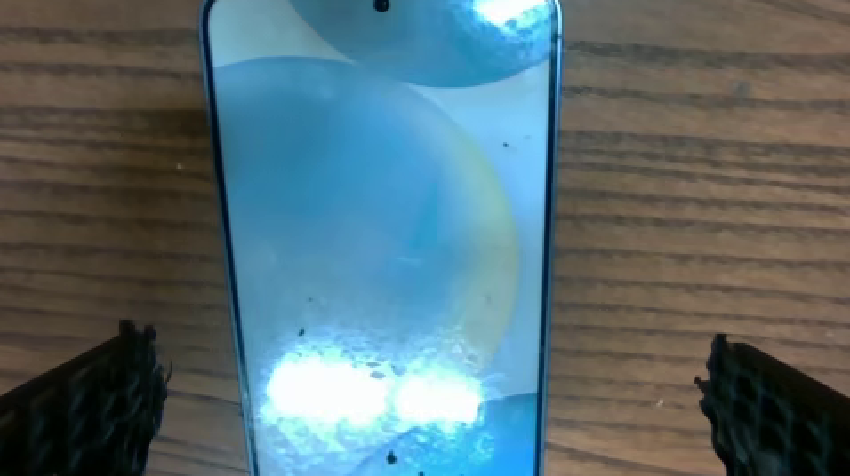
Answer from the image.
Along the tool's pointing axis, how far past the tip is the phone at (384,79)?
Something like 4.8 cm.
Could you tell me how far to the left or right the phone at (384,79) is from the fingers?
About 1.1 cm to the left, I think.
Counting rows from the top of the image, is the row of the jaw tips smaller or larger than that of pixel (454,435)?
The row number is smaller for the jaw tips.
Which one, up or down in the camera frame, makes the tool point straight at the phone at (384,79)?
Direction: up.
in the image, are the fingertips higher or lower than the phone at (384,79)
In the image, the fingertips appear lower than the phone at (384,79).
